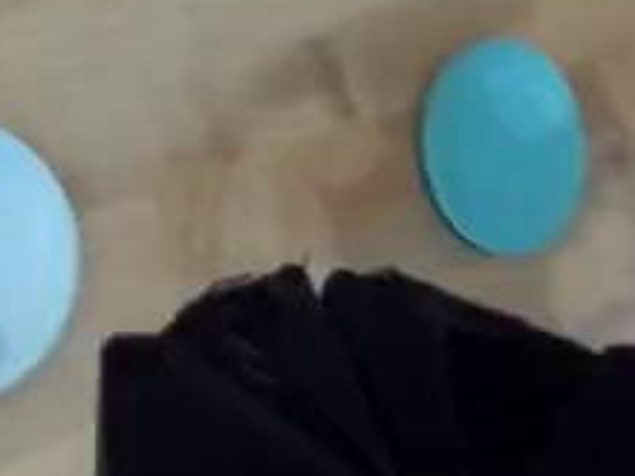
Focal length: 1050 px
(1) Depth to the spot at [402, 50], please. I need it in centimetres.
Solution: That's 55.3 centimetres.
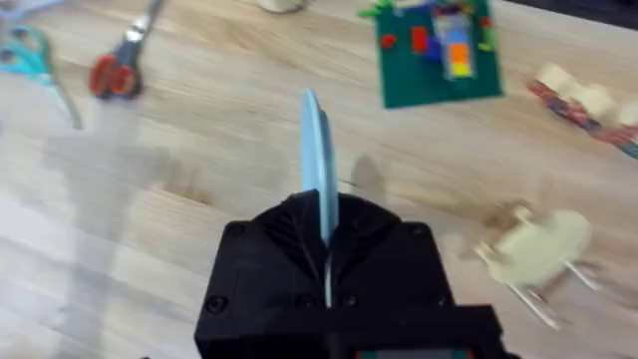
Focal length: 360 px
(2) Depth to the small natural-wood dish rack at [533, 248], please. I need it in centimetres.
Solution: That's 39.9 centimetres.
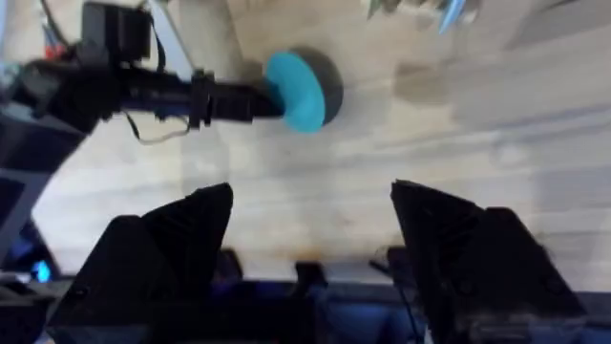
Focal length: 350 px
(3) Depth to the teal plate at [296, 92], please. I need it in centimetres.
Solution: That's 46.4 centimetres.
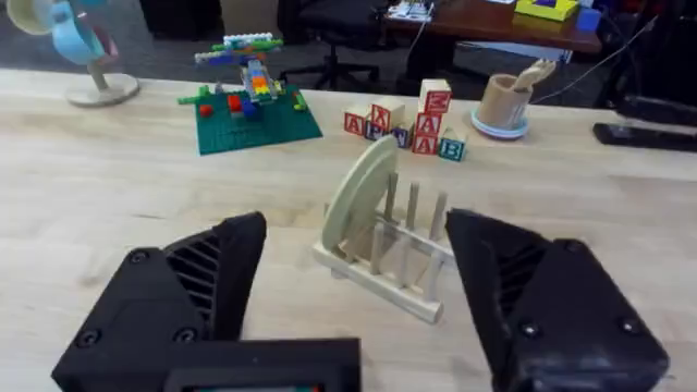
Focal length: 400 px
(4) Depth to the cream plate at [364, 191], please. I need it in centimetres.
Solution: That's 32.4 centimetres.
